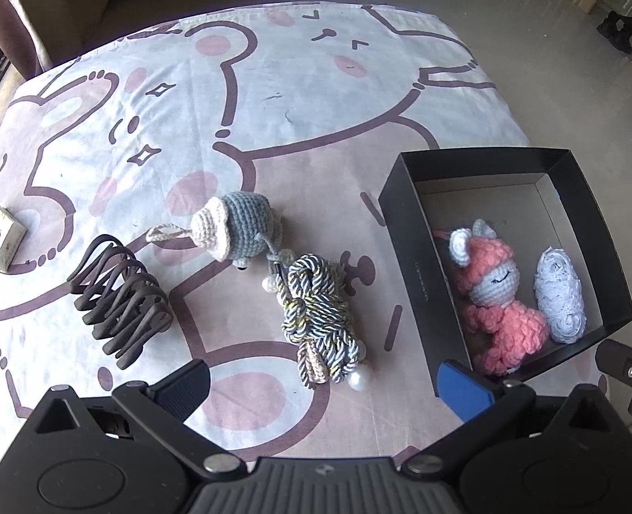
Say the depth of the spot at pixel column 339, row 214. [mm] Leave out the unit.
291
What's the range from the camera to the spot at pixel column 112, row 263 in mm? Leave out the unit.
251
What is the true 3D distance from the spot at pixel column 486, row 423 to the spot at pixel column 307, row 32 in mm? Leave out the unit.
468
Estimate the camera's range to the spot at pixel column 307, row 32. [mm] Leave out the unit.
388
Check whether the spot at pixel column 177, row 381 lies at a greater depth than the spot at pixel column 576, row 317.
Nope
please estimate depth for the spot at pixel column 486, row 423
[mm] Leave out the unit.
67
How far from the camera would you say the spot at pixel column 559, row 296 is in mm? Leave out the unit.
242
